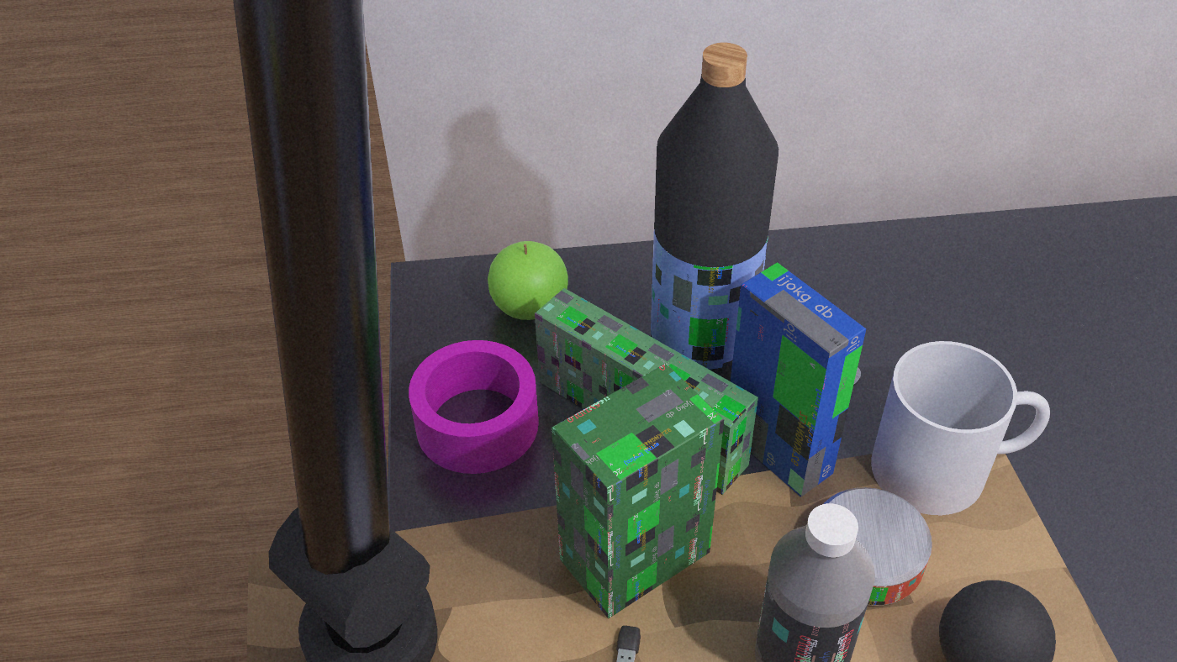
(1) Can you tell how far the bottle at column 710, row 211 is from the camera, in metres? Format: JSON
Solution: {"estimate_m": 0.83}
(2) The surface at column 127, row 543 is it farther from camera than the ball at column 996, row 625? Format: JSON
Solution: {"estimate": true}
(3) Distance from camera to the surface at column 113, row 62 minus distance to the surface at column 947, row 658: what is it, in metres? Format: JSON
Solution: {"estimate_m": 1.67}
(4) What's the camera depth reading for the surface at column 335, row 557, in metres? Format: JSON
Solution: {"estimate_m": 0.71}
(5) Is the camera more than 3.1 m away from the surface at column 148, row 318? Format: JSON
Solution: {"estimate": false}
